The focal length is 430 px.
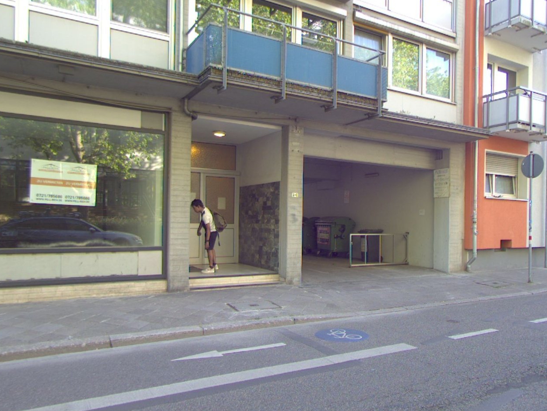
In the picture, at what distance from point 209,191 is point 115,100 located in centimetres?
385

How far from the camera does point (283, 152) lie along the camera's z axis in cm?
952

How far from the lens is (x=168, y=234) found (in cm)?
819

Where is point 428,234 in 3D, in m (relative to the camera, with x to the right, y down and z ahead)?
(4.63, 0.83, 12.74)

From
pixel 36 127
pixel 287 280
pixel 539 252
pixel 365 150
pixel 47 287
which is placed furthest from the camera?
pixel 539 252

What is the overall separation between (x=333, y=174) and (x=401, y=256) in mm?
4364

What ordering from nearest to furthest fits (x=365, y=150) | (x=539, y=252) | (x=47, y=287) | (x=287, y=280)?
(x=47, y=287)
(x=287, y=280)
(x=365, y=150)
(x=539, y=252)

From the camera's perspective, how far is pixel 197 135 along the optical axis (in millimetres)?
11063

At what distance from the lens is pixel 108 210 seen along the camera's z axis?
48.7 ft

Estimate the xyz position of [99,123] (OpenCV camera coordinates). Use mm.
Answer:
(-3074, -1380, 7750)

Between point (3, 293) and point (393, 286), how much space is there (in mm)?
7393

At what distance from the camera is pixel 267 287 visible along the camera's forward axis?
8584 millimetres

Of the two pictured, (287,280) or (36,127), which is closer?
(36,127)

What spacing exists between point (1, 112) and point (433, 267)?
10.7 metres

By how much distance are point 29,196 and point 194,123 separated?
3647mm

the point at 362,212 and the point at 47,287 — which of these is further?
the point at 362,212

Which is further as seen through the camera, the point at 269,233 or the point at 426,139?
the point at 426,139

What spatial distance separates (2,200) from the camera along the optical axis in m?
18.9

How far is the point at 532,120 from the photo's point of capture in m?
11.8

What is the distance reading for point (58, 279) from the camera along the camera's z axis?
7364mm

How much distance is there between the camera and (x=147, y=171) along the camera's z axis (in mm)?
9155

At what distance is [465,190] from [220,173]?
272 inches

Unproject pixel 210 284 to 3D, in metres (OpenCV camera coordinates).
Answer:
(-1.23, 1.49, 8.53)
